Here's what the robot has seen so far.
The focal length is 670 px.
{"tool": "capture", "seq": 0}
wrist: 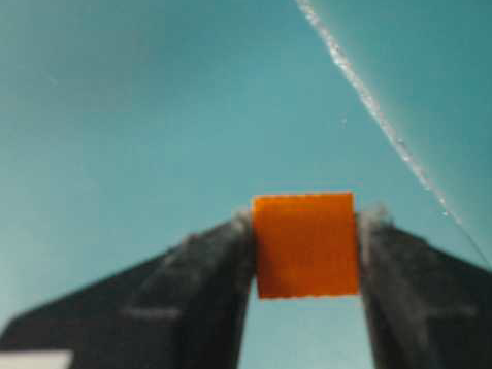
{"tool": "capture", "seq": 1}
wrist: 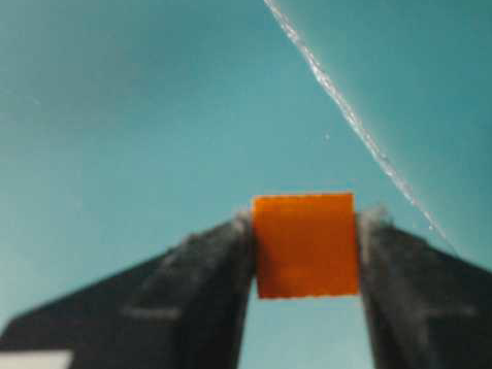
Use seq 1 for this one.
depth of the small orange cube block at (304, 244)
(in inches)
Its depth is about 6.0 inches.
